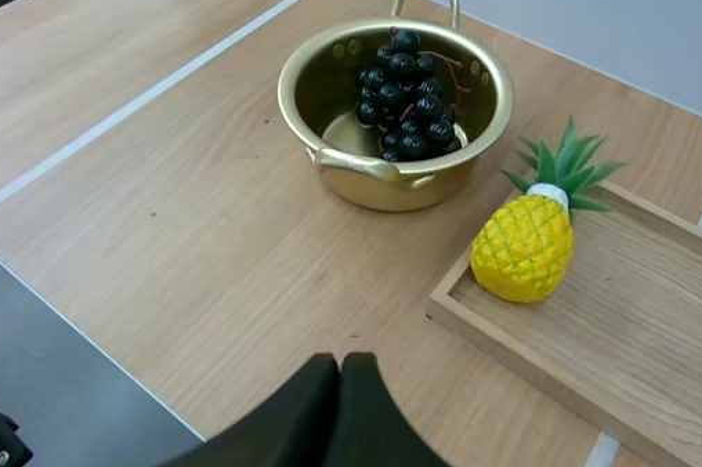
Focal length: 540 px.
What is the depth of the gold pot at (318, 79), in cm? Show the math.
Actual span: about 15.7 cm
Edge pixels: (351, 23), (455, 191)
Apparent span = sqrt((455 - 351)^2 + (191 - 23)^2) = 198 px
Distance = focal length * actual span / apparent span = 540 * 15.7 / 198 = 42.8 cm
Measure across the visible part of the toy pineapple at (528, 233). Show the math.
Actual span: about 12.2 cm
Edge pixels: (492, 292), (590, 135)
Apparent span = sqrt((590 - 492)^2 + (292 - 135)^2) = 185 px
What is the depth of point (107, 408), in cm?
100.4
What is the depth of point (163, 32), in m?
0.522
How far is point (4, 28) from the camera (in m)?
0.519
